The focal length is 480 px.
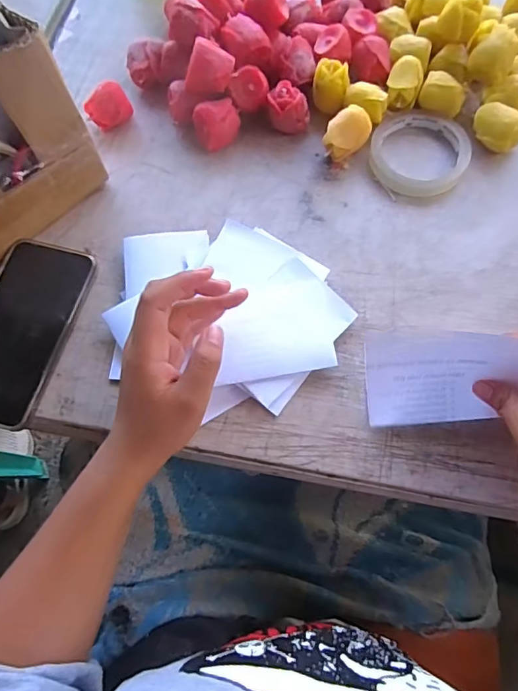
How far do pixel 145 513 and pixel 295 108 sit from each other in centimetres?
39.3

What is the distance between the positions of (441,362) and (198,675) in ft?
0.837

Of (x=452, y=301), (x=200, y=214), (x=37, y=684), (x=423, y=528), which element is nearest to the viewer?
(x=37, y=684)

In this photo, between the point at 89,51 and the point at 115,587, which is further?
the point at 89,51

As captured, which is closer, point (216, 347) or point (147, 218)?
point (216, 347)

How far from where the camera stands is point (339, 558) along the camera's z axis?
492mm

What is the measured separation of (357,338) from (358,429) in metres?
0.076

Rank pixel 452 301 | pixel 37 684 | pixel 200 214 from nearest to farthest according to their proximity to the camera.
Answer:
pixel 37 684 < pixel 452 301 < pixel 200 214

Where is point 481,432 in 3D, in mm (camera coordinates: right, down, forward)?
(170, 67, 357)

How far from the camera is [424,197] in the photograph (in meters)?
0.443

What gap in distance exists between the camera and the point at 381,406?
35.7cm

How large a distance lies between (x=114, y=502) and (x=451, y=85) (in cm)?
46.0

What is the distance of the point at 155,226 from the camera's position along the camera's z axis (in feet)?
1.466

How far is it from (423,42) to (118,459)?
18.24 inches

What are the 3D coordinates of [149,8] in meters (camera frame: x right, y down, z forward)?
(-0.125, -0.386, 0.573)

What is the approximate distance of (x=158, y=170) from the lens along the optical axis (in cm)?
47.1

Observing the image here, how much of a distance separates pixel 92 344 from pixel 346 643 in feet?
0.976

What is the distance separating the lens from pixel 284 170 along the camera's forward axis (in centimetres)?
46.3

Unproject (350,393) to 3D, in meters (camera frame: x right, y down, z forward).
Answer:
(0.073, 0.038, 0.377)

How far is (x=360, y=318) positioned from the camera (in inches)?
15.66

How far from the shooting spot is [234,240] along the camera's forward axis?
40.9 cm

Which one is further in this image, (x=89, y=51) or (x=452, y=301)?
(x=89, y=51)

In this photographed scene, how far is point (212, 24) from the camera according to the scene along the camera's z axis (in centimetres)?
45.9
